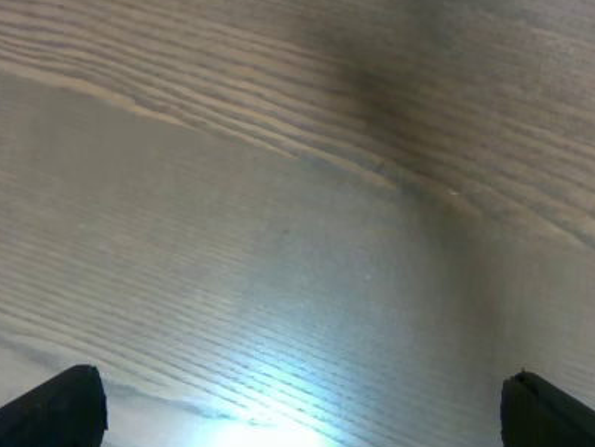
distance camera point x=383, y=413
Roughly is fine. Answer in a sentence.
It's roughly 0.33 meters from the lens.
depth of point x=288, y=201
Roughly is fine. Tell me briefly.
Looks like 0.34 meters.
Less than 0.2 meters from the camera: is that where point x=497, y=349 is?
nope
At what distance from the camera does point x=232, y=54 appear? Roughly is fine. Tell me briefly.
0.35 meters, roughly.
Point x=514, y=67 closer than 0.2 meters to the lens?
nope
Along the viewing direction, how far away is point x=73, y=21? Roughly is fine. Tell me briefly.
Approximately 0.36 meters.
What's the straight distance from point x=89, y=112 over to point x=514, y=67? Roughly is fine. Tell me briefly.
Around 0.31 meters, point to point.
